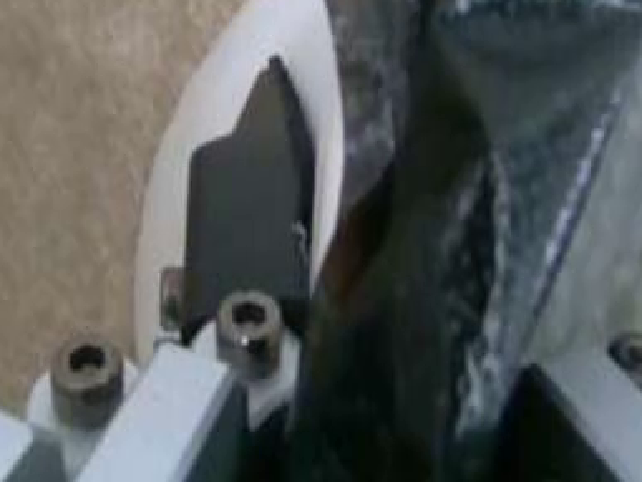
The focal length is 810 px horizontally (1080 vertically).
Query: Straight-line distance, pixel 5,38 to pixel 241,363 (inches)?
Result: 15.6 inches
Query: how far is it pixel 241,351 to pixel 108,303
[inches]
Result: 14.8 inches
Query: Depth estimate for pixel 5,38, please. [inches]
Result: 17.3 inches
